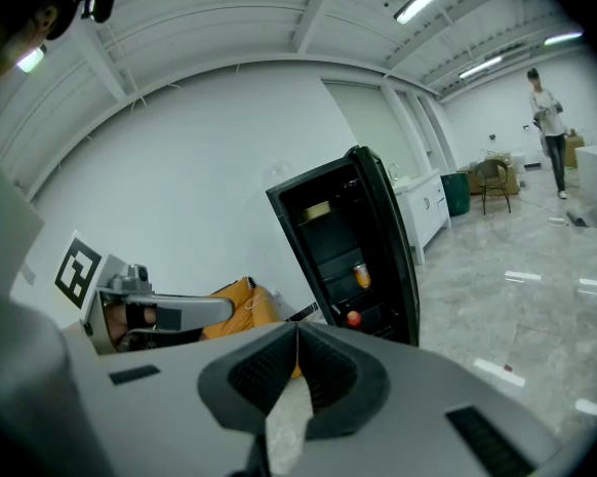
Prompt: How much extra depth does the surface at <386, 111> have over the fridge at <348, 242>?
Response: Around 1.24 m deeper.

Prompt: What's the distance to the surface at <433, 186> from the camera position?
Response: It's about 1.41 m away.

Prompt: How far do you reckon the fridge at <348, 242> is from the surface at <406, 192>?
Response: That's roughly 0.88 m.

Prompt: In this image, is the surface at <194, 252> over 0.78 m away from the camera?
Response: yes

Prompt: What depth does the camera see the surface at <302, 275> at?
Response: Close to 1.37 m.

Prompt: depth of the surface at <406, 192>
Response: Roughly 1.21 m from the viewpoint.

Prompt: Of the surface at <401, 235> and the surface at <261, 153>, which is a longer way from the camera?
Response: The more distant is the surface at <261, 153>.

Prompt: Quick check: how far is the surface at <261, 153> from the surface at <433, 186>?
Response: Roughly 1.88 m.

